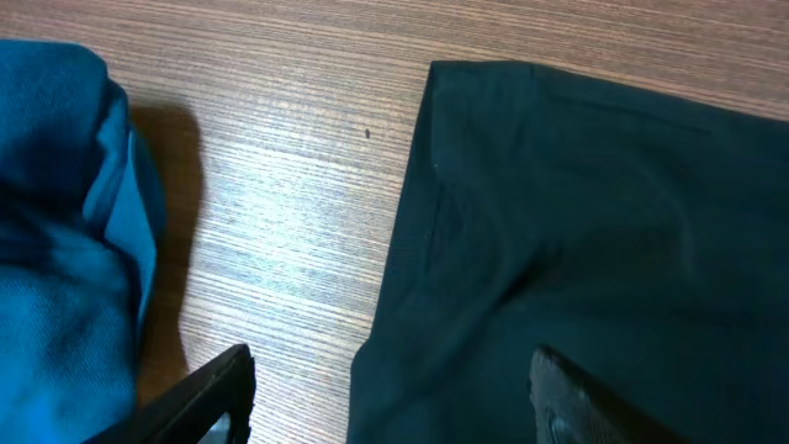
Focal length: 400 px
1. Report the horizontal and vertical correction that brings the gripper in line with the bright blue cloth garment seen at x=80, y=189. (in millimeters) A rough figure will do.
left by 142 millimetres; up by 7 millimetres
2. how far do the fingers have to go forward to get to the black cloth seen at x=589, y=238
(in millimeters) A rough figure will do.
roughly 86 millimetres
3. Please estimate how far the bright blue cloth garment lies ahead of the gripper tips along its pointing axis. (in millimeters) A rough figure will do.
roughly 97 millimetres
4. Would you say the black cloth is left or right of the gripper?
right
